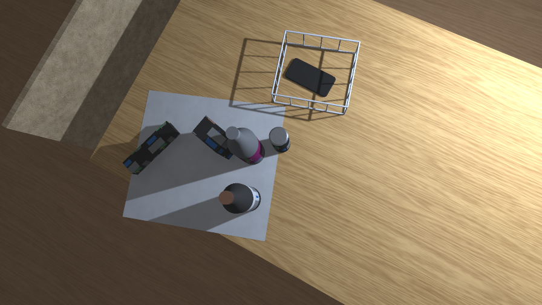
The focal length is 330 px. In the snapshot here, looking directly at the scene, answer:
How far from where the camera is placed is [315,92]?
1.045 m

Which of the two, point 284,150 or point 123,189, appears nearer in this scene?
point 284,150

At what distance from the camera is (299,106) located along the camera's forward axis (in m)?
1.041

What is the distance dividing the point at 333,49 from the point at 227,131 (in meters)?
0.509

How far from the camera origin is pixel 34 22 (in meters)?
2.166

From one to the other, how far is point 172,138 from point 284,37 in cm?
46.3

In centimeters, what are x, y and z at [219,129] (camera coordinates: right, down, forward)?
(-13.8, -6.1, 89.5)

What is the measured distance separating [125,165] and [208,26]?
52.6cm

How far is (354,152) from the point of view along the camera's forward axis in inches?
39.70

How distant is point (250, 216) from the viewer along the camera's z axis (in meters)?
1.011

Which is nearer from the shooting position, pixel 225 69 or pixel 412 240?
pixel 412 240

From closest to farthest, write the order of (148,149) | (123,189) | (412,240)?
(412,240) < (148,149) < (123,189)

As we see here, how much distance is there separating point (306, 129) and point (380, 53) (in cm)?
33.2

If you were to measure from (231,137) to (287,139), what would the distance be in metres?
0.206

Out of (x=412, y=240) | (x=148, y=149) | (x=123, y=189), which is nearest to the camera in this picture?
(x=412, y=240)

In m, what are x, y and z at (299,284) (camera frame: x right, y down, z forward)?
(0.149, 0.695, 1.767)

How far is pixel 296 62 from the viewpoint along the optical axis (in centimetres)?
105.9

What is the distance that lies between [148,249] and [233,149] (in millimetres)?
1321

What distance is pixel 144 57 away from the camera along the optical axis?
1.435m

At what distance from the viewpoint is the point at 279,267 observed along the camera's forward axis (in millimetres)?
981

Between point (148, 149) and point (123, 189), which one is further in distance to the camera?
point (123, 189)

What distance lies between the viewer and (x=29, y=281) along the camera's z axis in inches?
75.43

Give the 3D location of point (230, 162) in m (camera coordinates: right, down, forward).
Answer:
(-0.127, 0.031, 1.041)
